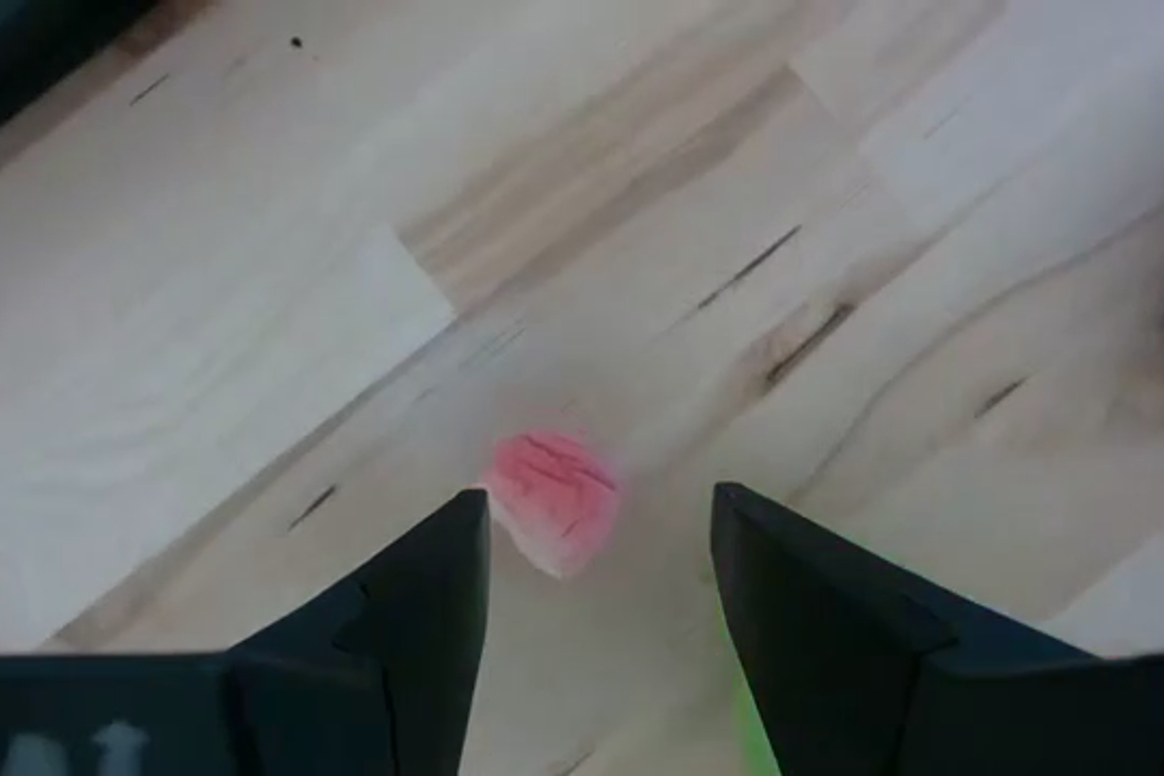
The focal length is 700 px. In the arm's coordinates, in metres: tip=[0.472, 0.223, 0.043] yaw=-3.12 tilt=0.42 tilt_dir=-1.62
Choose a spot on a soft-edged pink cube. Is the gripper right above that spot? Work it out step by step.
Soft-edged pink cube: pixel (548, 481)
Going straight down, the gripper lands at: (579, 501)
Error right in the picture ≈ -0.007 m
Error up in the picture ≈ 0.004 m
Picture right, in the arm's axes = (cos(yaw), sin(yaw)) = (cos(-3.12), sin(-3.12)) = (-1.000, -0.022)
Picture up, in the arm's axes = (-sin(yaw), cos(yaw)) = (0.022, -1.000)
Move = error right × picture right + error up × picture up = -0.007 × (-1.000, -0.022) + 0.004 × (0.022, -1.000) = (0.007, -0.004) m
Goal = tip + move = (0.472, 0.223) + (0.007, -0.004) = (0.479, 0.219) m
Length of the move = √(0.007² + (-0.004)²) = 0.008 m
Lined up (within 0.02 m)? 0.008 < 0.02, so yes
